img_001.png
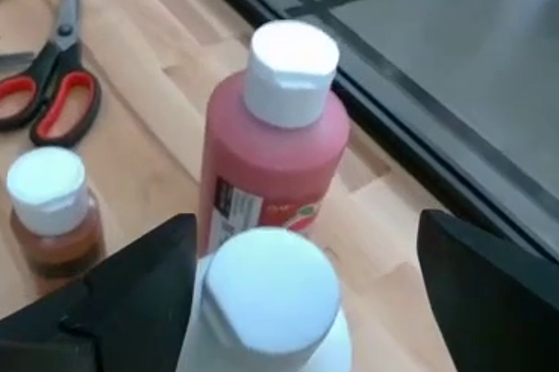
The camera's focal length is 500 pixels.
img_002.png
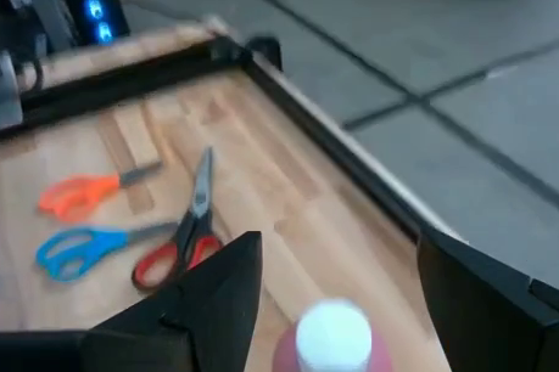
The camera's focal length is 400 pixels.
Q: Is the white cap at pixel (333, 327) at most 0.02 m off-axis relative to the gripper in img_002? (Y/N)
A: N
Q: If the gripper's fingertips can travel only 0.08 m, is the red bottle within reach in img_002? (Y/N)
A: Y
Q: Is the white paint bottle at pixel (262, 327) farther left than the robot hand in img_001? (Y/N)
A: Y
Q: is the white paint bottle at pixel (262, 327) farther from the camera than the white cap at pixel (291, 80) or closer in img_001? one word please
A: closer
